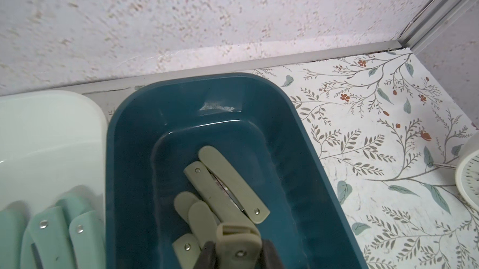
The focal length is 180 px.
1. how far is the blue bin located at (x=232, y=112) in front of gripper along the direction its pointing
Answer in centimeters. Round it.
about 15 centimeters
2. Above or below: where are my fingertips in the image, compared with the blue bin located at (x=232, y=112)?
below
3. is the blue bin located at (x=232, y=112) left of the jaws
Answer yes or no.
yes
